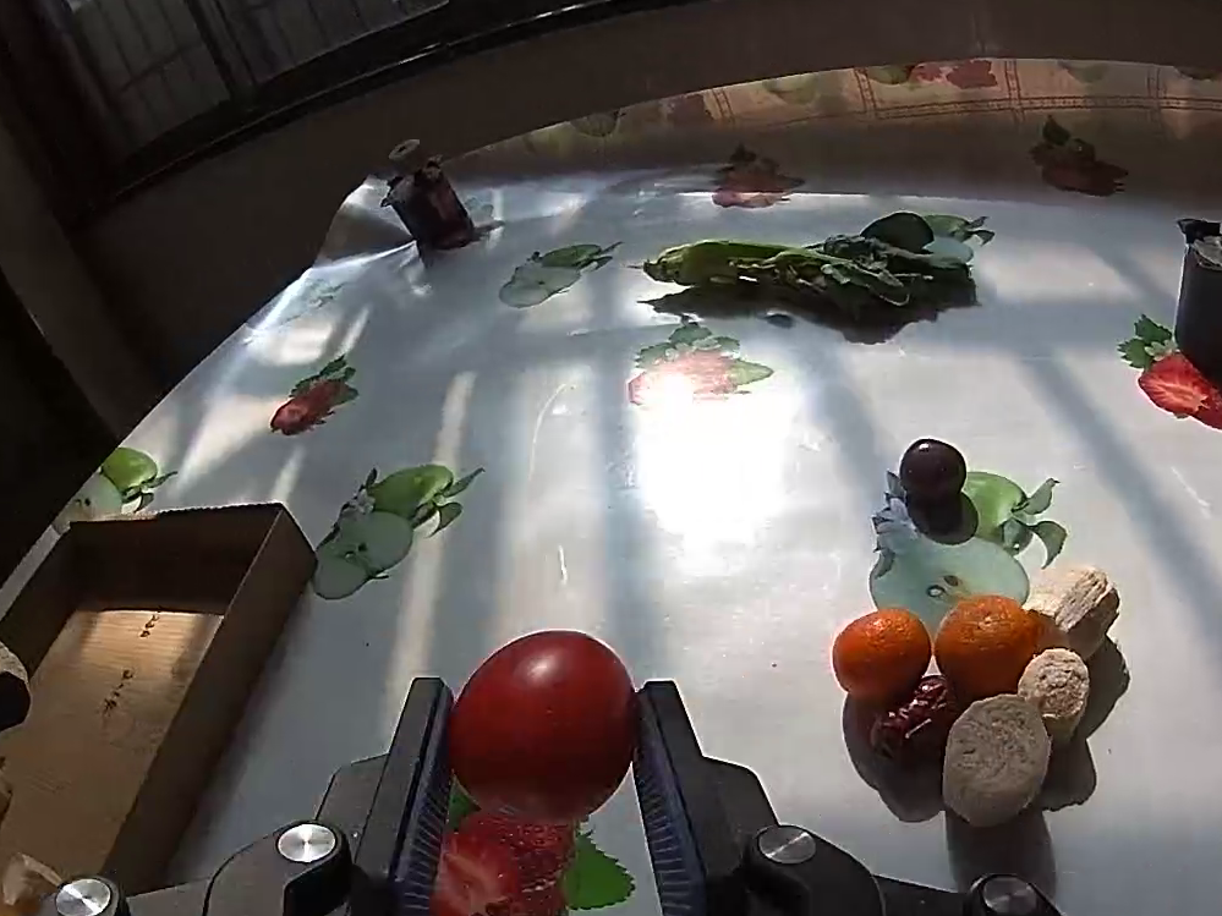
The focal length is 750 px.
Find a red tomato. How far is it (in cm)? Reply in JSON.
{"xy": [543, 722], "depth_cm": 10.1}
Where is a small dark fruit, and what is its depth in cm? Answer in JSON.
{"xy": [930, 469], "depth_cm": 25.3}
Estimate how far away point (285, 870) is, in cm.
6.8
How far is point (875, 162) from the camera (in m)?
0.484
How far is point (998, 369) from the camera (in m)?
0.299
